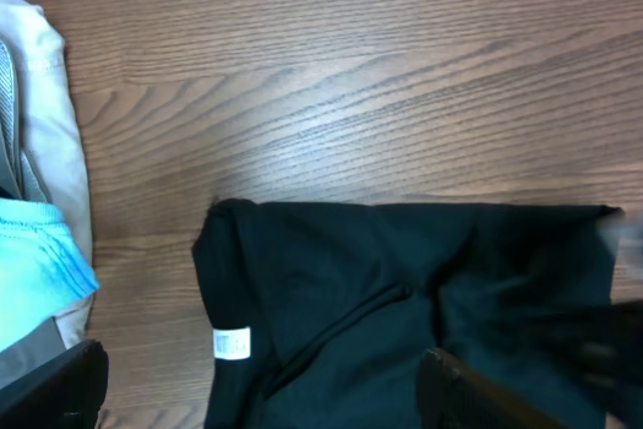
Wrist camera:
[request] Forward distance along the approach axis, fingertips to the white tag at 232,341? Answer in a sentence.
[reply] Along where the gripper points, the separation between its tips and the white tag at 232,341 is 191 millimetres.
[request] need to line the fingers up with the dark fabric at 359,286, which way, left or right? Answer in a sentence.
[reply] To center on the dark fabric at 359,286, the arm must translate right.
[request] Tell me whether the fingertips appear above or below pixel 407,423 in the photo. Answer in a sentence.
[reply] In the photo, the fingertips are above pixel 407,423.
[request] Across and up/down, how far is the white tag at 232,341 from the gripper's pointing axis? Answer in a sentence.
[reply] To line the gripper up with the white tag at 232,341 in its own frame, it should move 27 millimetres to the left and 171 millimetres down.
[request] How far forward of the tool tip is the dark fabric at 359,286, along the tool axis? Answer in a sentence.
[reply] The fingertips would draw even with the dark fabric at 359,286 after a forward move of 211 millimetres.
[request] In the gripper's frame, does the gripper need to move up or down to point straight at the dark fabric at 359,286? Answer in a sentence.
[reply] In the end effector's frame, pointing straight at the dark fabric at 359,286 requires the gripper to move down.
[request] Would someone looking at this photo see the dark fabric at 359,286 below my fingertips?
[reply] No.
